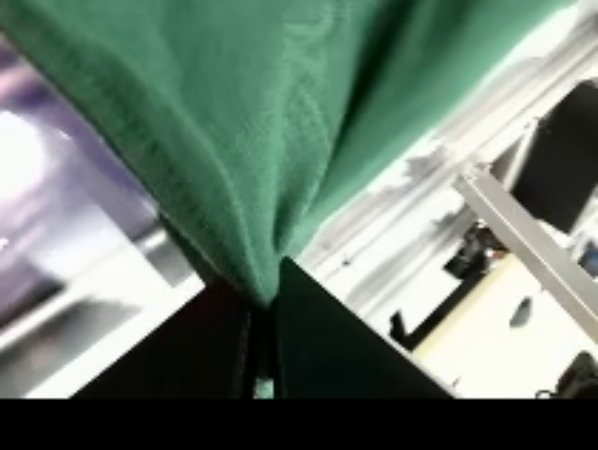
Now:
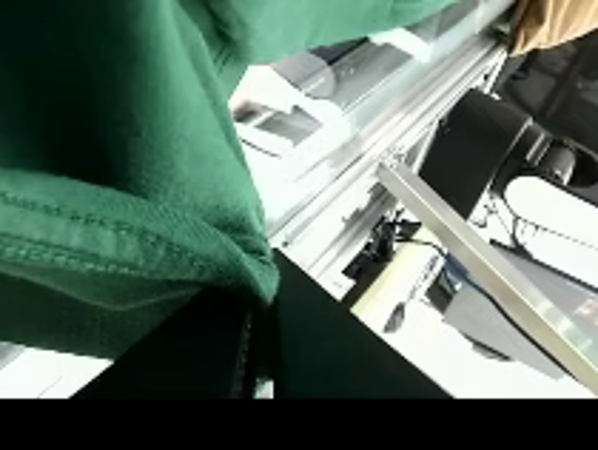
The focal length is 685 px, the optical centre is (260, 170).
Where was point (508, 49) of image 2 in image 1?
out of view
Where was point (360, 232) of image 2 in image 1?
[451, 237]
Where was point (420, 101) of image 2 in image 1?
[512, 102]
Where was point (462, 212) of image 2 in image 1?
[567, 219]
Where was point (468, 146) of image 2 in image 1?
[572, 149]
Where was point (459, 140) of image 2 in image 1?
[562, 142]
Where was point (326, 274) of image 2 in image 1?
[409, 283]
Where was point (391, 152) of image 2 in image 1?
[473, 160]
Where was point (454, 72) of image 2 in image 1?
[558, 67]
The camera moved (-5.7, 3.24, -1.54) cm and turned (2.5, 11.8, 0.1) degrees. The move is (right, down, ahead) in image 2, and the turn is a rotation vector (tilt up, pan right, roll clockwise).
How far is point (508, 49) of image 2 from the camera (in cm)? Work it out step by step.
Same point in image 1: out of view, so can't triangulate
Depth ≈ 80.6 cm
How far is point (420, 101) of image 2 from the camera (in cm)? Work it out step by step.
Same point in image 1: (512, 102)
Lens distortion: small
Without the rotation = (512, 102) rotated by (-2.5, -11.8, -0.1) degrees = (360, 135)
Disparity in x = 360 − 420 = -60 px
Pixels from centre = 360 − 260 = 100 px
Depth = (focal length × move right − pixels from centre × move ahead) / disparity = (685 × (-5.7) − 100 × (-1.54)) / (-60) = (-3904.5 − (-154)) / (-60) = -3750.5 / (-60) = 62.5 cm
